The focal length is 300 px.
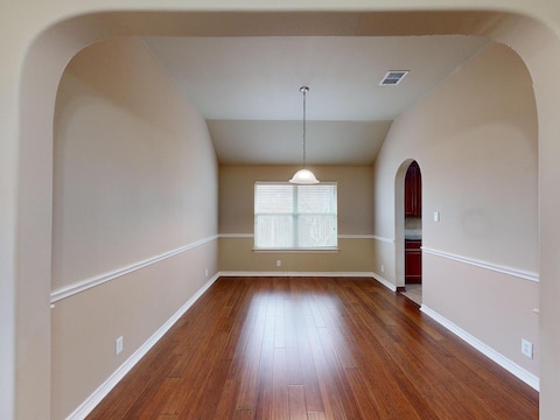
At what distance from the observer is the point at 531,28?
1262 mm

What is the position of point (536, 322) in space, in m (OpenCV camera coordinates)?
(1.89, 0.83, 2.24)

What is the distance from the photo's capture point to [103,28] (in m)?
1.31

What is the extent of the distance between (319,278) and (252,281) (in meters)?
1.36

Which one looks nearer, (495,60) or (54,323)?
(54,323)

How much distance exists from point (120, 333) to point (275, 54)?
2750mm

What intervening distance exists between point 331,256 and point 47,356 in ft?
17.7

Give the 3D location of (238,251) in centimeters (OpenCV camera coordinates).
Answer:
(-87, 87, 633)

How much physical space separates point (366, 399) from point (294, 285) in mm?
3466

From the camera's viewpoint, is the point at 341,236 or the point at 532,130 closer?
the point at 532,130

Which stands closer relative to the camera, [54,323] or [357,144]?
[54,323]

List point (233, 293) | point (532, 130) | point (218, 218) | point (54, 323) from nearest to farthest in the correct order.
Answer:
point (54, 323)
point (532, 130)
point (233, 293)
point (218, 218)

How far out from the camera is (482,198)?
9.36ft

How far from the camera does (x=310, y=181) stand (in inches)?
167

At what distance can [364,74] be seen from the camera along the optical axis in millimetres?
3303

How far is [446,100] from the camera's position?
3.40m

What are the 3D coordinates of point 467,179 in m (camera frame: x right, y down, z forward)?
(1.90, -0.31, 3.07)

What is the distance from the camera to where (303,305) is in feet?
14.1

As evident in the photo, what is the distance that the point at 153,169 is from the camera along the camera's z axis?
2977 mm

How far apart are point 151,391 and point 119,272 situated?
2.92 feet

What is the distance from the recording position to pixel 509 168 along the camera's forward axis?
8.22 ft

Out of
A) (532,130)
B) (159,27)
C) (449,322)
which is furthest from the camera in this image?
(449,322)

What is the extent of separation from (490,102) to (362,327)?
2588 millimetres
